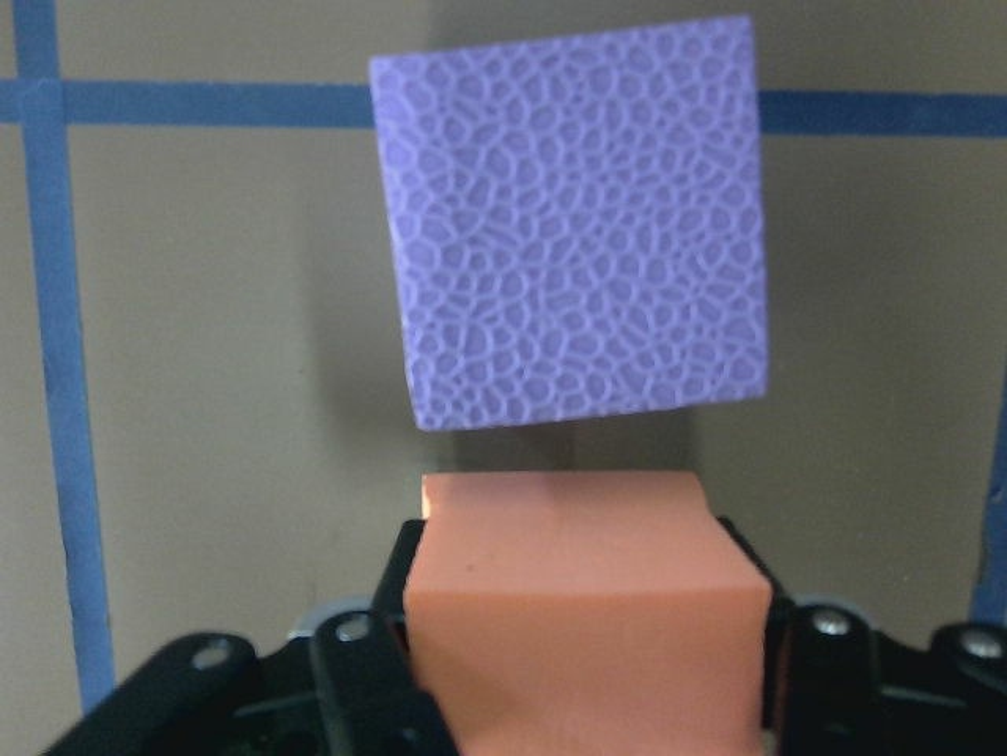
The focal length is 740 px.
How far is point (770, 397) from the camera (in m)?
0.185
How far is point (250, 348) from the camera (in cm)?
18.1
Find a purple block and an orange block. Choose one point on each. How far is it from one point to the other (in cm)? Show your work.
Purple block: at (575, 219), depth ~ 11.4 cm
Orange block: at (582, 592), depth ~ 11.1 cm
Gap across the image ~ 5.7 cm
Depth gap = 11.4 - 11.1 = 0.3 cm
Distance = sqrt(gap across the image**2 + depth gap**2) = sqrt(5.7**2 + 0.3**2) = 5.7 cm
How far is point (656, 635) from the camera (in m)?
0.113
